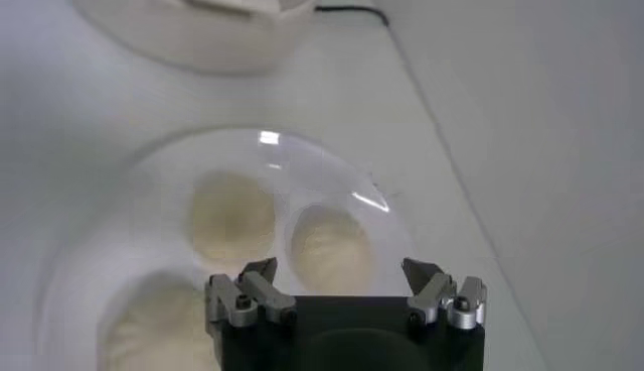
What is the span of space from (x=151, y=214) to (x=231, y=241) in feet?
0.232

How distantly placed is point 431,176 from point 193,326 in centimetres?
31.2

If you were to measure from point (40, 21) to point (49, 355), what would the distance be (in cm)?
28.3

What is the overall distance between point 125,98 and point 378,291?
0.309m

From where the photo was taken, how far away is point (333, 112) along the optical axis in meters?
0.391

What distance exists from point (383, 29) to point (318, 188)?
276 millimetres

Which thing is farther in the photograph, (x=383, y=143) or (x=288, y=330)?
(x=383, y=143)

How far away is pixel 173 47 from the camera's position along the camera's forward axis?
0.338m

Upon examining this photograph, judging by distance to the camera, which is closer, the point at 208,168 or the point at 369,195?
the point at 208,168

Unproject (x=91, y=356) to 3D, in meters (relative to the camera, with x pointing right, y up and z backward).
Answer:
(-0.164, -0.118, -0.229)

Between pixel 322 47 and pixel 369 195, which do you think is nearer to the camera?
pixel 369 195

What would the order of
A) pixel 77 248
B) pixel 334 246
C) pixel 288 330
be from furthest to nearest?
pixel 334 246 → pixel 77 248 → pixel 288 330

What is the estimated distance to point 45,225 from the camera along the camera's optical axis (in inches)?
9.91

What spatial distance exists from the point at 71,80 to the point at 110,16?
0.081 metres

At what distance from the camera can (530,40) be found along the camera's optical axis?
0.379 metres

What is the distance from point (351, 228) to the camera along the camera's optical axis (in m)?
0.348

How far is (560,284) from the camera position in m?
0.381

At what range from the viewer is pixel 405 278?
35.2 cm

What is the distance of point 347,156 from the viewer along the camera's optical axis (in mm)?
376

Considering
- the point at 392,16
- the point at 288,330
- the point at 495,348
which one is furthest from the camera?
the point at 392,16

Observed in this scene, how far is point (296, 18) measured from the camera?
0.353 m

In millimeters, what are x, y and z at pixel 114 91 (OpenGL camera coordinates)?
(-196, 88, -302)

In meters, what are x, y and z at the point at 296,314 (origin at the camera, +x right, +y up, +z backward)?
(-0.013, -0.057, -0.148)
